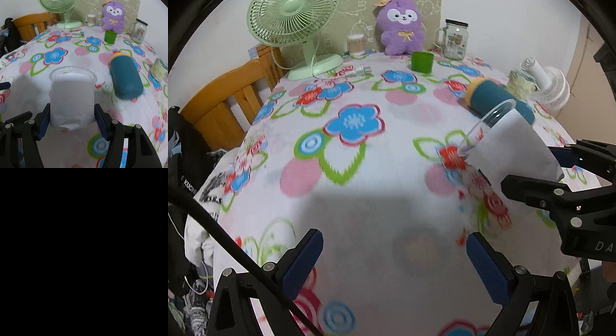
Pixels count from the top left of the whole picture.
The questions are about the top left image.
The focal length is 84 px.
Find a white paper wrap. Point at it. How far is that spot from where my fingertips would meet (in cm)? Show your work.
Where the fingertips would meet: pixel (73, 106), depth ~ 12.9 cm
White paper wrap: pixel (72, 98), depth ~ 9.2 cm
Forward = object depth - fingertip depth = 9.2 - 12.9 = -3.7 cm
Right of the fingertips ~ -0.2 cm
Down from the fingertips ~ -2.1 cm
Straight-line distance = sqrt(forward**2 + right**2 + down**2) = sqrt((-3.7)**2 + (-0.2)**2 + (-2.1)**2) = 4.3 cm
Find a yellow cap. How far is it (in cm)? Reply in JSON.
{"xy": [119, 54], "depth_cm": 17.3}
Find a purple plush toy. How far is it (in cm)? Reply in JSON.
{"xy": [113, 16], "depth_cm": 30.7}
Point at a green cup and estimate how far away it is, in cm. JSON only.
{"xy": [110, 36], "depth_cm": 27.5}
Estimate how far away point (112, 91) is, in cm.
18.2
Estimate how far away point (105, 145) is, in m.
0.118
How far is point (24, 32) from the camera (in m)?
0.681
